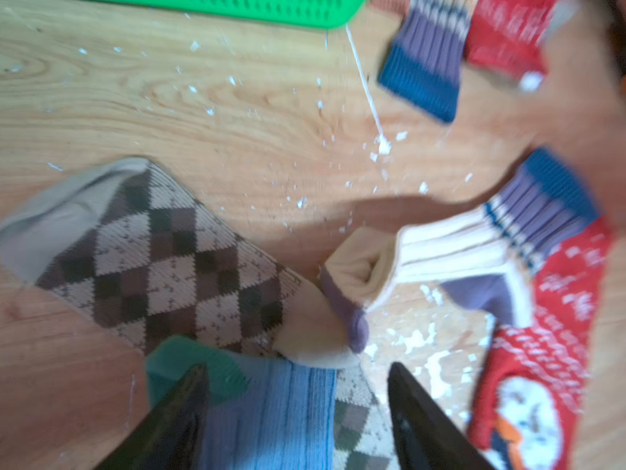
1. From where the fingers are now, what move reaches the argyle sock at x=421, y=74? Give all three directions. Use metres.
right: 0.107 meters, up: 0.096 meters, forward: 0.190 meters
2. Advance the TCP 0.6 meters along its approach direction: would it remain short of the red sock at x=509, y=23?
no
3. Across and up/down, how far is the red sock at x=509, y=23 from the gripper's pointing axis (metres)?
right: 0.218 meters, up: 0.140 meters
